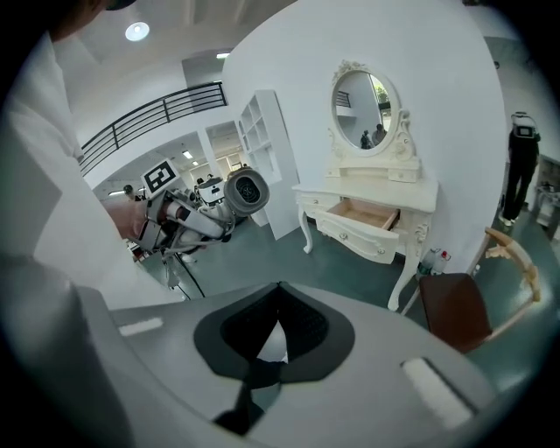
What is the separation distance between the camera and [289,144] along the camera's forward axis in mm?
1576

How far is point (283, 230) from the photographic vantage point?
189.6cm

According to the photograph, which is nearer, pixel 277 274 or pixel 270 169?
pixel 277 274

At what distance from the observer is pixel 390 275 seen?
0.893 m

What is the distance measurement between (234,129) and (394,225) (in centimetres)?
480.0

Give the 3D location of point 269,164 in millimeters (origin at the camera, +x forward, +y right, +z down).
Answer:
(2254, -200, -1030)

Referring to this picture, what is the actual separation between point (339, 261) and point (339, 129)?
121.3 cm

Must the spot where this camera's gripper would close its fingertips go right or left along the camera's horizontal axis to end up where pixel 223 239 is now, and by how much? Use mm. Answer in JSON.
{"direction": "left", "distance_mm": 96}

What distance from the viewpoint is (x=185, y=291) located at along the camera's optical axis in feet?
4.510

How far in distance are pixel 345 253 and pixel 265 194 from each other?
1.362 metres

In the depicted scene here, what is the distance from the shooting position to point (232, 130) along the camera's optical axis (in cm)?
371.5

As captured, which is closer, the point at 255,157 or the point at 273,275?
the point at 273,275

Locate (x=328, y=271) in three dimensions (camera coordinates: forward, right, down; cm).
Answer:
(117.4, 45.8, 47.5)

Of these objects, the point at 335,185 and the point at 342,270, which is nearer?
the point at 335,185

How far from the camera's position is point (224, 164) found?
4214mm

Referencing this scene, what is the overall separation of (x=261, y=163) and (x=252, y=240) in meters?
1.323

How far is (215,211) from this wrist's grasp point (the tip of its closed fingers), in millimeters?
173

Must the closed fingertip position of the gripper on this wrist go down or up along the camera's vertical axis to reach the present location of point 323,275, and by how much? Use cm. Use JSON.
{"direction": "down", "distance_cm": 44.9}

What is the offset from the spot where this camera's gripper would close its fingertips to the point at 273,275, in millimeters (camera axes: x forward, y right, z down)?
(1228, -65, 510)

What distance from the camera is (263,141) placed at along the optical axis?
164.1 cm

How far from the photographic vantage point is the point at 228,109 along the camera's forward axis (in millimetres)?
2744

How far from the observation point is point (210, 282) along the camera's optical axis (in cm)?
145.8

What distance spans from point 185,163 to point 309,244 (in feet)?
15.859

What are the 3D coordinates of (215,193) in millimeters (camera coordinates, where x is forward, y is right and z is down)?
(2425, -1267, -547)

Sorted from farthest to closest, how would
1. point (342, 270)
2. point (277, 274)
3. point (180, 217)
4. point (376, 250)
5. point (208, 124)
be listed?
point (208, 124) > point (277, 274) > point (342, 270) > point (376, 250) > point (180, 217)

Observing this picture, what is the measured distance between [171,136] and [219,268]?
133.50 inches

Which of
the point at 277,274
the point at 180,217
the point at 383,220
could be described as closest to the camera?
the point at 180,217
